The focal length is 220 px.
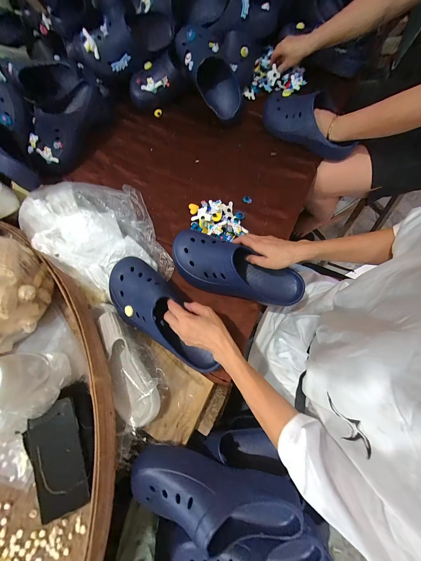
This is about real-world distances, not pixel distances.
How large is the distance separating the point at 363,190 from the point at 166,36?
2.714 ft

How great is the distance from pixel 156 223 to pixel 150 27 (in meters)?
0.701

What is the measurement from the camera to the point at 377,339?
209 mm

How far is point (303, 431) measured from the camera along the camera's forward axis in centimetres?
30.0

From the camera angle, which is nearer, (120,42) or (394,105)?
(394,105)

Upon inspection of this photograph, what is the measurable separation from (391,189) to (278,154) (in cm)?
36.3

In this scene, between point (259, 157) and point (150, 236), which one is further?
point (259, 157)

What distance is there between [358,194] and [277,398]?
667 mm

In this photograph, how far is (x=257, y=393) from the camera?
13.52 inches

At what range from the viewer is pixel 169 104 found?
74.0cm

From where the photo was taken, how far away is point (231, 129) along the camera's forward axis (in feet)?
2.295

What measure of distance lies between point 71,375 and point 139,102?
33.78 inches

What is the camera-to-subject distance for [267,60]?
0.748 metres

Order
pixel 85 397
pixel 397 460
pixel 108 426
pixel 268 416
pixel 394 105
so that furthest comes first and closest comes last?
pixel 394 105 → pixel 85 397 → pixel 108 426 → pixel 268 416 → pixel 397 460

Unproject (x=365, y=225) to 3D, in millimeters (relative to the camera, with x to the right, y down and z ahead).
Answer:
(996, -354, 1385)

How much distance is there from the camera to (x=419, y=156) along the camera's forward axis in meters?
0.558

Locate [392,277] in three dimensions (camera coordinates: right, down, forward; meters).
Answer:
(0.211, -0.004, 0.251)

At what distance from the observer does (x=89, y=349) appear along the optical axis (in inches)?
15.53

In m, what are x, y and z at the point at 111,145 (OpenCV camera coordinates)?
(-0.327, -0.449, 0.717)

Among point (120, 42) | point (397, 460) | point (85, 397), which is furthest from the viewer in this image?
point (120, 42)

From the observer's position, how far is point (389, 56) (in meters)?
0.961

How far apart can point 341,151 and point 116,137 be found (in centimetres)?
70.5

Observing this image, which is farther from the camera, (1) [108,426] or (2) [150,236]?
(2) [150,236]
